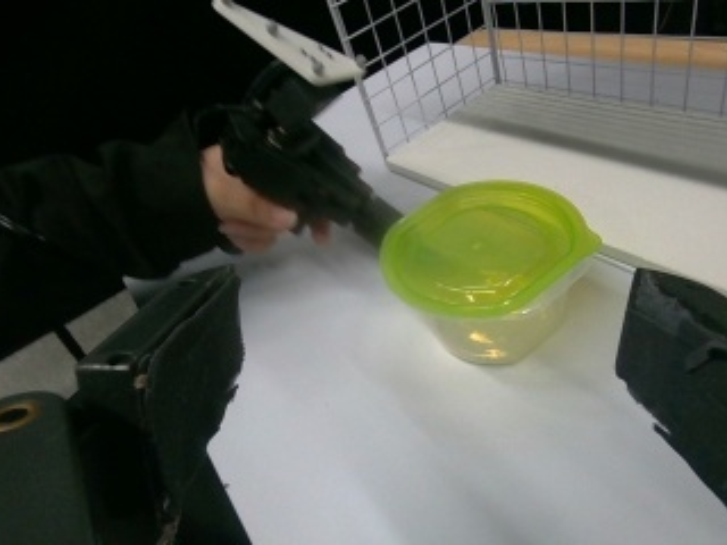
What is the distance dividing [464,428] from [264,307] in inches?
7.26

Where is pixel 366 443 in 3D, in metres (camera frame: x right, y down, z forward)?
(0.002, 0.090, 0.260)

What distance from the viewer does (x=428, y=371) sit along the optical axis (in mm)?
282

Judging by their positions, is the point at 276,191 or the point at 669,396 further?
the point at 276,191

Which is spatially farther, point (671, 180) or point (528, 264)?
point (671, 180)

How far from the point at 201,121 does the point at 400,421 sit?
244mm

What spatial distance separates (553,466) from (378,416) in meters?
0.093

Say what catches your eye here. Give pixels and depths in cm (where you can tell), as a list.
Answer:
- lime-green lid (485, 244): 25.8 cm
- white wire rack (435, 69)

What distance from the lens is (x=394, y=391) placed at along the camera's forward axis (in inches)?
10.98

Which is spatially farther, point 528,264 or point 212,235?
point 212,235

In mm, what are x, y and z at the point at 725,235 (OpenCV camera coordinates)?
(200, -21, 264)

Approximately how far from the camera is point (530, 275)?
228mm

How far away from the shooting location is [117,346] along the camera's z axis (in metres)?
0.069

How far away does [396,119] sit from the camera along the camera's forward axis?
1.768ft

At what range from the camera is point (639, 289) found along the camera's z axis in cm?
8.5

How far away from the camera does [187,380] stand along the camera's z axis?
75mm

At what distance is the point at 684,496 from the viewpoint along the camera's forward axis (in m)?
0.194

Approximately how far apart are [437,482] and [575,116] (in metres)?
0.318
